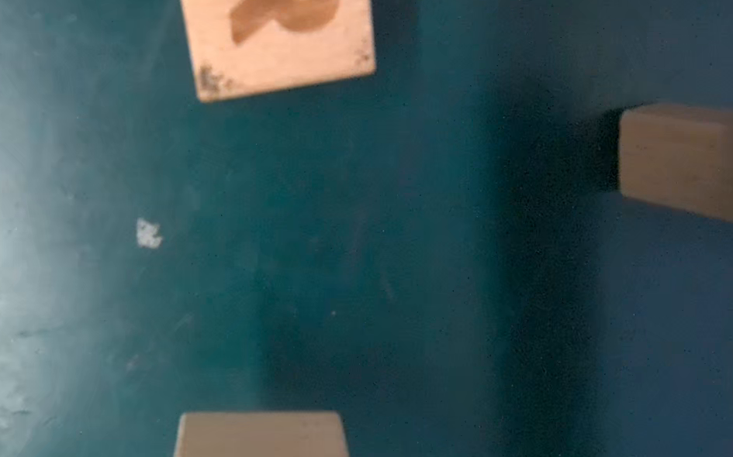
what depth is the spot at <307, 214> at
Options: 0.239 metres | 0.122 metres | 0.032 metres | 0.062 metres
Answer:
0.122 metres
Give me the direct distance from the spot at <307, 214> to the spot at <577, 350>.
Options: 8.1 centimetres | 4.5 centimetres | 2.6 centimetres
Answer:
8.1 centimetres
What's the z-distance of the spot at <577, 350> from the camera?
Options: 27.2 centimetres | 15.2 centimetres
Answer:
15.2 centimetres
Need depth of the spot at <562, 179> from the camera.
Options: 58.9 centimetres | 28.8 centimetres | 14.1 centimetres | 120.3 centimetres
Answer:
14.1 centimetres
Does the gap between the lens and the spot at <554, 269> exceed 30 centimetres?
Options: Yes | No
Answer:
No
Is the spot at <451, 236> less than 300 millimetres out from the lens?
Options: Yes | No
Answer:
Yes
